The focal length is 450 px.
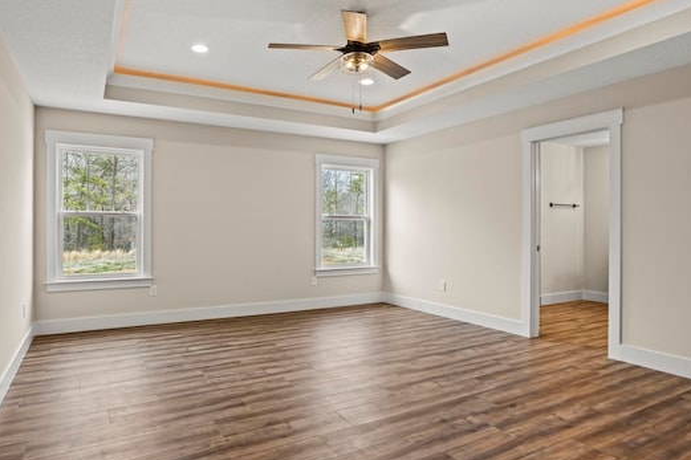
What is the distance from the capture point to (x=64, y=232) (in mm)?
4734

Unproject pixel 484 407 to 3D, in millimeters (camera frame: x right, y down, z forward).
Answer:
(873, 1122, 2955)

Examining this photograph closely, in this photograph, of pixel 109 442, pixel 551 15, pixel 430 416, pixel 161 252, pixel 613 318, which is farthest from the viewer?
pixel 161 252

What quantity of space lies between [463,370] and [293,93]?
3518 mm

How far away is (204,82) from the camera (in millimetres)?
4795

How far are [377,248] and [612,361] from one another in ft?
11.4

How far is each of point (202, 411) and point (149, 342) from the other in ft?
6.17

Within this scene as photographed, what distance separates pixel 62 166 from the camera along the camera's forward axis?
4727mm

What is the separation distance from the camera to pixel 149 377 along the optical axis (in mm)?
3368

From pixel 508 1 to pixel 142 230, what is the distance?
14.1ft

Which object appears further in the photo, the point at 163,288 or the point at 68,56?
the point at 163,288

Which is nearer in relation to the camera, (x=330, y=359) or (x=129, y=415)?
(x=129, y=415)

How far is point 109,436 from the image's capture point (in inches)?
94.8

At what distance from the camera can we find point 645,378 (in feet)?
11.8

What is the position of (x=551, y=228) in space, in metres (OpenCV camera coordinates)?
(3.09, -0.03, 7.07)

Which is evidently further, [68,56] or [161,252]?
[161,252]

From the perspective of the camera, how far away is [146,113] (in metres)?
4.90

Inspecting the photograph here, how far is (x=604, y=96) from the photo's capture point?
4202 mm

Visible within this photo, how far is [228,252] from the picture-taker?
564cm

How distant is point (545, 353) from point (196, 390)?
3.07 metres

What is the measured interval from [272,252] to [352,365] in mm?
2544

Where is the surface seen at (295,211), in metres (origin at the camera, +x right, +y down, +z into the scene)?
(-0.70, -0.26, 6.13)

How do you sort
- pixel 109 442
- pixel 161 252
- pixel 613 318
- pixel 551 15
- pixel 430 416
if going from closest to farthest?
pixel 109 442 → pixel 430 416 → pixel 551 15 → pixel 613 318 → pixel 161 252
